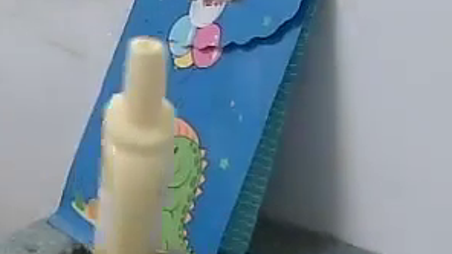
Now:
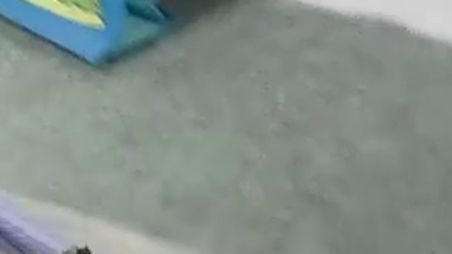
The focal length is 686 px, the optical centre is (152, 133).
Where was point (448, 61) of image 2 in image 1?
out of view
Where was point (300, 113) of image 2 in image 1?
out of view
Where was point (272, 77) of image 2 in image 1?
out of view
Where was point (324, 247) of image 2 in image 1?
out of view
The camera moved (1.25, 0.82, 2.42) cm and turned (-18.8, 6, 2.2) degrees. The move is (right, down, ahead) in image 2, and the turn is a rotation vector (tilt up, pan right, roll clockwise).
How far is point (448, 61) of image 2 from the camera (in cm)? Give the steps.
In image 1: out of view, so can't triangulate
Depth by eye: about 43.7 cm
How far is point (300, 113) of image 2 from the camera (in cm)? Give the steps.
In image 1: out of view, so can't triangulate
Depth by eye: about 41.4 cm
